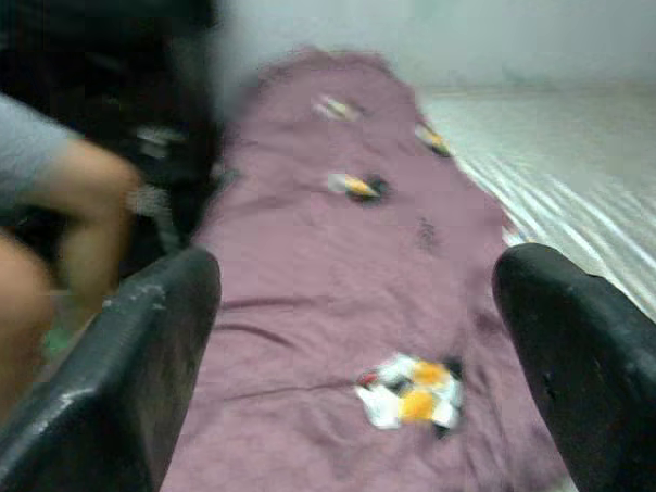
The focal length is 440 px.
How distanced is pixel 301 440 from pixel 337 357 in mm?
107

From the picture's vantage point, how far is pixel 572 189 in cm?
85.3

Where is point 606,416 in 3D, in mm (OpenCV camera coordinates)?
(41, 25, 64)

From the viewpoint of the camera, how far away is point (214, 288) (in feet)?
0.34

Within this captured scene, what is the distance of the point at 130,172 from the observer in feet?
2.92

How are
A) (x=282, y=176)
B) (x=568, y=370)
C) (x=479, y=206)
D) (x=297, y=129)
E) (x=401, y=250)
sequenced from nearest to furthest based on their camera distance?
(x=568, y=370), (x=401, y=250), (x=479, y=206), (x=282, y=176), (x=297, y=129)

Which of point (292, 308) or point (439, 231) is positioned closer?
point (292, 308)

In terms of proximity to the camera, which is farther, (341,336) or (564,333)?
(341,336)

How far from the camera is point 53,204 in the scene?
819 mm

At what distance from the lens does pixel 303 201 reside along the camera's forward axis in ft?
2.65

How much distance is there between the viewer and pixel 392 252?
653 millimetres

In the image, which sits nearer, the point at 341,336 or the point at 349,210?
the point at 341,336

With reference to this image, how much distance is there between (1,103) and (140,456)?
2.867 ft

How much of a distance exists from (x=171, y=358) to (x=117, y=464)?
0.69 inches

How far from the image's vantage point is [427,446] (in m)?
0.37

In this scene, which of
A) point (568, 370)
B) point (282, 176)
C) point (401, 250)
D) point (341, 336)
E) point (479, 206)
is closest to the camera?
point (568, 370)

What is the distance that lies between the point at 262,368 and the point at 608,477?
441 millimetres

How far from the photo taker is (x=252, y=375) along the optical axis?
18.63 inches

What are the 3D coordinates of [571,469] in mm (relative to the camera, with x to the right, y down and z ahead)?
(41, 38, 74)

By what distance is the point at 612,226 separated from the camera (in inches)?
29.19

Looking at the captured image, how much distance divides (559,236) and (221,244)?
0.55 m

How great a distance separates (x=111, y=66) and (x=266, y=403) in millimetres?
947

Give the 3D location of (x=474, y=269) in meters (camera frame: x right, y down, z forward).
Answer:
(0.198, 0.033, 0.600)
